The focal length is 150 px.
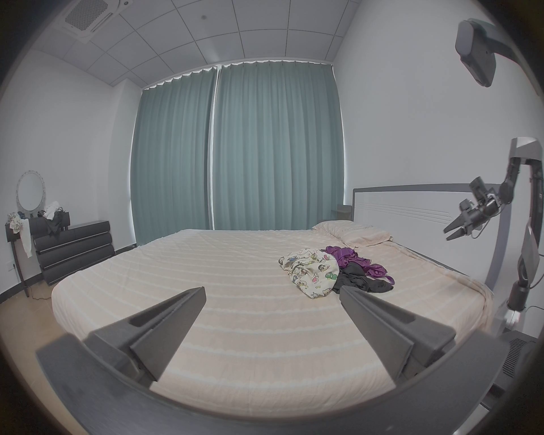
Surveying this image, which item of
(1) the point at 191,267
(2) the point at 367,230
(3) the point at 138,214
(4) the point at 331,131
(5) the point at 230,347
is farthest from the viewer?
(3) the point at 138,214

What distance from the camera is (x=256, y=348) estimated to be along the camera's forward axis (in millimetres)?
287

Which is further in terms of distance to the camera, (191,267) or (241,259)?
(241,259)

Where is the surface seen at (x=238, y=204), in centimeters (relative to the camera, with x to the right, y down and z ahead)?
(-42.9, -17.1, 190.7)

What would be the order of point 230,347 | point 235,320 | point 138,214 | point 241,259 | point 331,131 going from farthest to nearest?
point 138,214 → point 331,131 → point 241,259 → point 235,320 → point 230,347

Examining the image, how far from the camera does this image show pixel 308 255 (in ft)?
2.242

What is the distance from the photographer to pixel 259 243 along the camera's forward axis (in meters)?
1.133

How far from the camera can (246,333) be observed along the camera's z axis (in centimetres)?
33.5

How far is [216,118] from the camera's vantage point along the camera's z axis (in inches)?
68.46

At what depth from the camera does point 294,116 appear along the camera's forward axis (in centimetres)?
172.7

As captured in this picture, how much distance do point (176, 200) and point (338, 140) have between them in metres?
2.434

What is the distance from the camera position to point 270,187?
1870 mm

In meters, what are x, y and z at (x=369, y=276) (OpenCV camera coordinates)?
(0.458, 0.276, 0.579)

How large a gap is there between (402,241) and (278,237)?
3.281ft

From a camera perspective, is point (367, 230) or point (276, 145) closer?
point (367, 230)

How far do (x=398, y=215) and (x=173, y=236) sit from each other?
199.6 cm

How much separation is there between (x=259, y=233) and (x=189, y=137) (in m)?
1.706

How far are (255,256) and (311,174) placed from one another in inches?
55.20

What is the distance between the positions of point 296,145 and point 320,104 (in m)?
0.744

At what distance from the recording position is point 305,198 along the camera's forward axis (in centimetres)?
188.7

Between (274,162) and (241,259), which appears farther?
(274,162)

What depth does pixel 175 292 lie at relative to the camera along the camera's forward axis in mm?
484

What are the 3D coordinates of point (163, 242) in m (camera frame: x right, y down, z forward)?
(-0.950, 0.216, 1.100)
